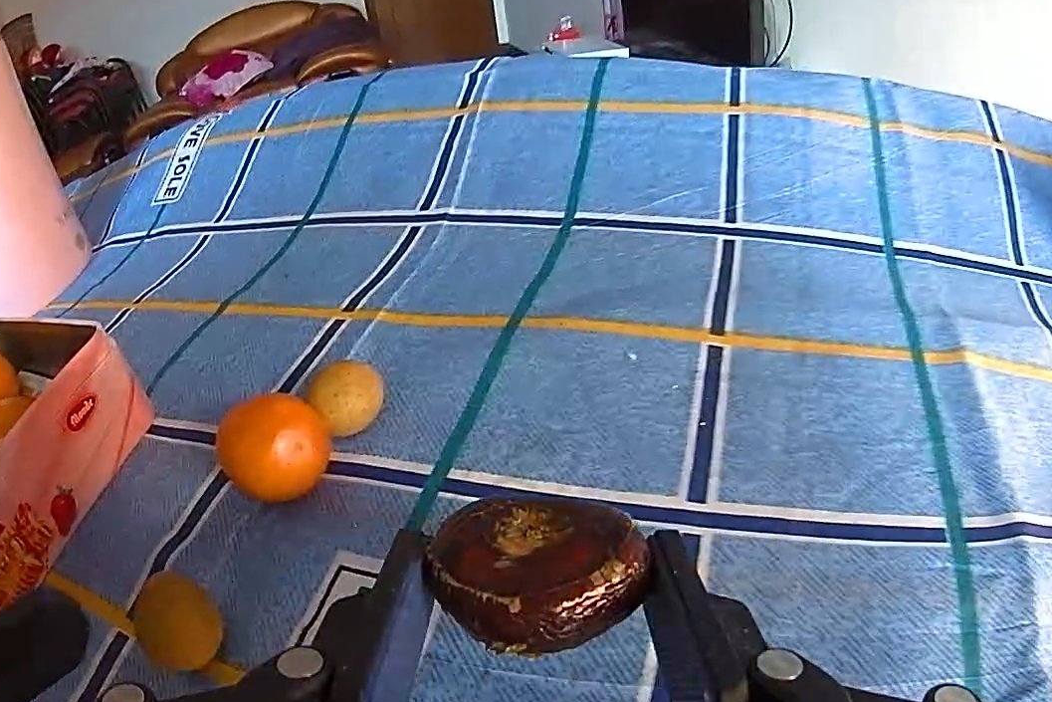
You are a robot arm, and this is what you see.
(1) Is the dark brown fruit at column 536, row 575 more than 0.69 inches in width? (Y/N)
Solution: Y.
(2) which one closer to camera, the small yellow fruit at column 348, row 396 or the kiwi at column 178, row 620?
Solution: The kiwi.
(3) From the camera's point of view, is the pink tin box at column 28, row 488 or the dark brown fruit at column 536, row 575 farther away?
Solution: The pink tin box.
